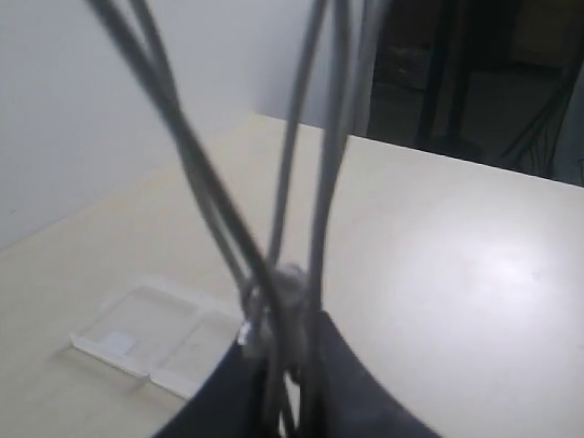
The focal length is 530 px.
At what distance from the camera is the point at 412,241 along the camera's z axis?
696 mm

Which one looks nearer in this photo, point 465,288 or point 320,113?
point 465,288

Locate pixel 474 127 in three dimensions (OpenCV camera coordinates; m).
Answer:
(1.047, -0.525, 3.080)

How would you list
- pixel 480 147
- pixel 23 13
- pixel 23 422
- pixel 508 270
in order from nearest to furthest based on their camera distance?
pixel 23 422 < pixel 23 13 < pixel 508 270 < pixel 480 147

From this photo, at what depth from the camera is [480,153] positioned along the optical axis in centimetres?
278.6

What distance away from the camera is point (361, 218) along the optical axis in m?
0.74

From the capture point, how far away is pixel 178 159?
2.844ft

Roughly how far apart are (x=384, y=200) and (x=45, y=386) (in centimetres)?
50.6

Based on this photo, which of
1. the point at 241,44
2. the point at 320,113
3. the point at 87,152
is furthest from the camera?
the point at 320,113

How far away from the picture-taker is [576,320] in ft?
1.89

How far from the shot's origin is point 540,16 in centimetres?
290.3

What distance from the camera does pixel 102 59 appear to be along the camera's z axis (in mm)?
697

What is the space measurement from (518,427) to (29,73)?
0.62 m

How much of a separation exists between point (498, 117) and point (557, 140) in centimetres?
97.8

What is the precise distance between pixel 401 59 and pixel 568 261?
123.35 inches

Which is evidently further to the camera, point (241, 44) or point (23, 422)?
point (241, 44)

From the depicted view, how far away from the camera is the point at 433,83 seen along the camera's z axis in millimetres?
2517

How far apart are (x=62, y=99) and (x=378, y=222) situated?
0.44 meters

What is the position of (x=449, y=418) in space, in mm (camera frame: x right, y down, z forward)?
(134, 169, 462)

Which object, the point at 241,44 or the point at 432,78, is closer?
the point at 241,44

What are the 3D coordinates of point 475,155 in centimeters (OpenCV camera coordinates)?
(94.2, -32.5, 275.6)

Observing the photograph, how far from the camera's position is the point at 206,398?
82mm

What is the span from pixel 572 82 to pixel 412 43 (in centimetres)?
132.8
